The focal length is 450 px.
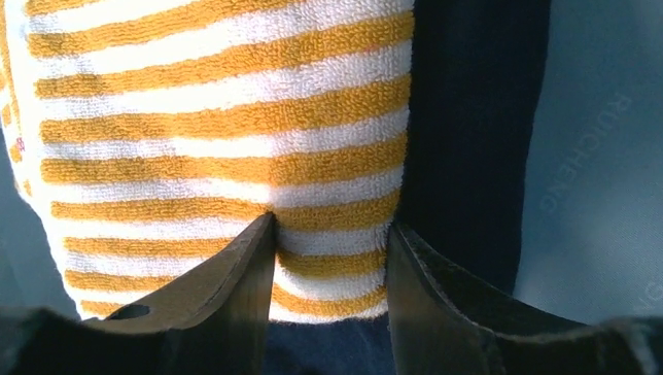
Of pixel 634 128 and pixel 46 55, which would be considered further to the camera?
pixel 46 55

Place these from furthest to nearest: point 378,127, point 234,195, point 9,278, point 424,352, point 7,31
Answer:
1. point 9,278
2. point 7,31
3. point 234,195
4. point 378,127
5. point 424,352

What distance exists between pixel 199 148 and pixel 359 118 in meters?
0.06

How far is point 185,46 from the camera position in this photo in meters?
0.13

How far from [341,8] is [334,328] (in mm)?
118

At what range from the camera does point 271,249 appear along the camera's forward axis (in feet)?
0.43

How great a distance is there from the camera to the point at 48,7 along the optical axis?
156mm

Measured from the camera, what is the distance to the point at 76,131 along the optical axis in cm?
16.2

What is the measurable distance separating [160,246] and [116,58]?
0.07 meters

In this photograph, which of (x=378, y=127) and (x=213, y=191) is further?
(x=213, y=191)

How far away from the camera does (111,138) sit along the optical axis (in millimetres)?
159

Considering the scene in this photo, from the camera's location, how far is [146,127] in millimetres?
153

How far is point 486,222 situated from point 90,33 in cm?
14.7

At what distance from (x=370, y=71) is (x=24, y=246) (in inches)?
10.11

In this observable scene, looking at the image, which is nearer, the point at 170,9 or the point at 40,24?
the point at 170,9

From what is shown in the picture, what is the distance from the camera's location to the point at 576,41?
0.448ft

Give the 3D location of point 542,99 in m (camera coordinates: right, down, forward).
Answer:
(0.069, -0.029, 0.143)

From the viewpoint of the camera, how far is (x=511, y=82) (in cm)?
12.3

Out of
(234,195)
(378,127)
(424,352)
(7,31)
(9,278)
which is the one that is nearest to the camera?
(424,352)

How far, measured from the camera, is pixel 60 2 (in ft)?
0.50

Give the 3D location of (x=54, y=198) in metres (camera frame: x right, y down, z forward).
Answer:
(-0.107, 0.004, 0.171)

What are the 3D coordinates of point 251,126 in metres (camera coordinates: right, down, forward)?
(-0.023, -0.018, 0.126)

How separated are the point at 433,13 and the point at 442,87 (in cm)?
2.0
